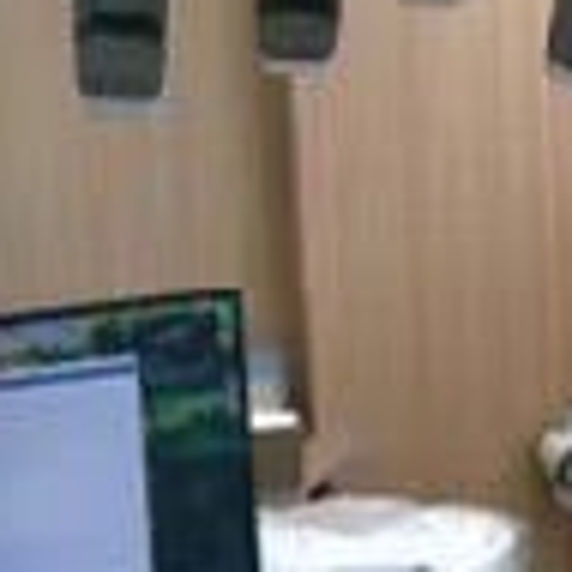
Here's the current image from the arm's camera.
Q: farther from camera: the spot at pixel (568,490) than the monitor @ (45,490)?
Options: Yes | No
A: Yes
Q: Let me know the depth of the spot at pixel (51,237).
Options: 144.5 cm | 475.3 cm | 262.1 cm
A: 262.1 cm
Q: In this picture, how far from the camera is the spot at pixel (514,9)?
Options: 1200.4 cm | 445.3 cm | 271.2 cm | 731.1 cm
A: 271.2 cm
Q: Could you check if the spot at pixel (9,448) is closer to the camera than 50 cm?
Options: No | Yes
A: No
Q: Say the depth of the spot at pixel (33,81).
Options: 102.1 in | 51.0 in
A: 102.1 in
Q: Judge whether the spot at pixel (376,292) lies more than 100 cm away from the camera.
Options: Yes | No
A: Yes
